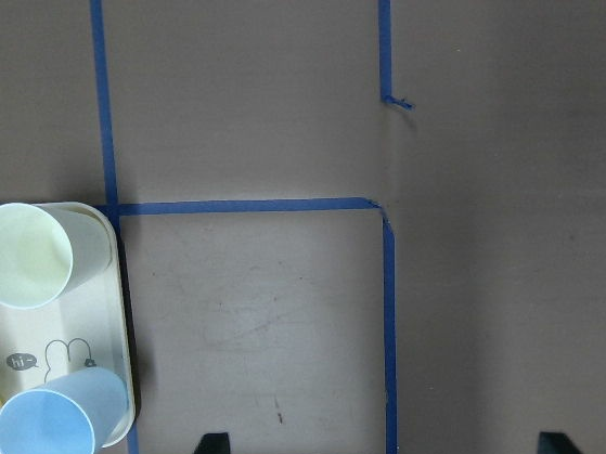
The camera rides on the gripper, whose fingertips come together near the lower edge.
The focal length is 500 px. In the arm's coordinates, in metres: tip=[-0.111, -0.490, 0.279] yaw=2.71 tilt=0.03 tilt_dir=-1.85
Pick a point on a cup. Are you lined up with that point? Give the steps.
Cup: at (56, 425)
Going straight down, the gripper lands at: (367, 300)
Error right in the picture: about -0.269 m
Error up in the picture: about -0.101 m
Picture right, in the arm's axes = (cos(yaw), sin(yaw)) = (cos(2.71), sin(2.71)) = (-0.908, 0.418)
Picture up, in the arm's axes = (-sin(yaw), cos(yaw)) = (-0.418, -0.908)
Move = error right * picture right + error up * picture up = -0.269 * (-0.908, 0.418) + (-0.101) * (-0.418, -0.908) = (0.286, -0.021) m
Goal = tip + move = (-0.111, -0.490) + (0.286, -0.021) = (0.175, -0.511) m
Distance to move = sqrt(0.286^2 + (-0.021)^2) = 0.287 m
Lined up (within 0.02 m)? 0.287 >= 0.02, so no
